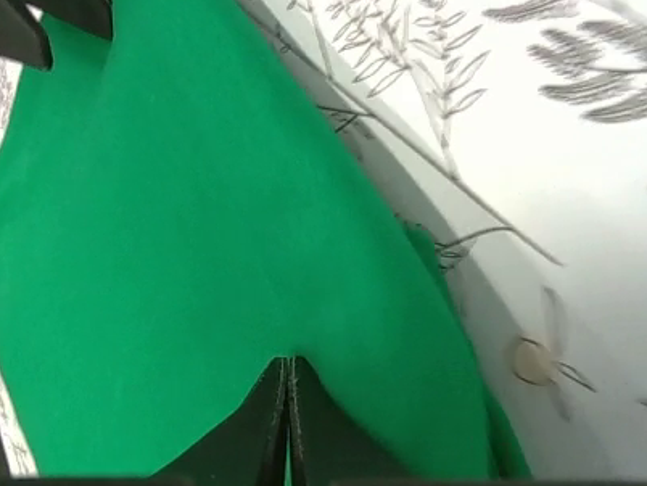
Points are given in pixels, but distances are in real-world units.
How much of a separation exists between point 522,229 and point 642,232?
21 mm

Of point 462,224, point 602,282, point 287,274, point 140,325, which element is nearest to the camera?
point 602,282

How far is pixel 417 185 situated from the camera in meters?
0.13

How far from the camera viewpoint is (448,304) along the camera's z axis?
0.404 feet

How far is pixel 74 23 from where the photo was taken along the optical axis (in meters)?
0.22

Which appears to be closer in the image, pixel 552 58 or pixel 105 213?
pixel 552 58

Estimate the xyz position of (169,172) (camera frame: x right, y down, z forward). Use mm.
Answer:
(-46, -21, 187)

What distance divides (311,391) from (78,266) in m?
0.15

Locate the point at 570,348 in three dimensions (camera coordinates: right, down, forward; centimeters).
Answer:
(4.2, 1.8, 10.8)

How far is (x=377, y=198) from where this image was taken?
134mm

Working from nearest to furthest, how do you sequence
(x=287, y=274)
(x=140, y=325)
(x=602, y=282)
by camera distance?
(x=602, y=282), (x=287, y=274), (x=140, y=325)

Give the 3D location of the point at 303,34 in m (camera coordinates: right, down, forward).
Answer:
(-0.005, -0.050, 0.156)

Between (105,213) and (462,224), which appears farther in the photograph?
(105,213)

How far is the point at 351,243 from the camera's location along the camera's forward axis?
13.1 centimetres

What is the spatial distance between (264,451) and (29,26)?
165mm

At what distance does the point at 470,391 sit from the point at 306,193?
0.183ft

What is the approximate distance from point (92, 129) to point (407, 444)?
165mm

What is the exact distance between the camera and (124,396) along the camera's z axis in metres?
0.21

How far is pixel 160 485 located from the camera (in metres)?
0.03

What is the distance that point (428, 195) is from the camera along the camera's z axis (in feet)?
0.42

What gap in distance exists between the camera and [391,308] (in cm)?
12.4

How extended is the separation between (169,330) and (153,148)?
0.06m

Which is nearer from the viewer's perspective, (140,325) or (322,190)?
(322,190)
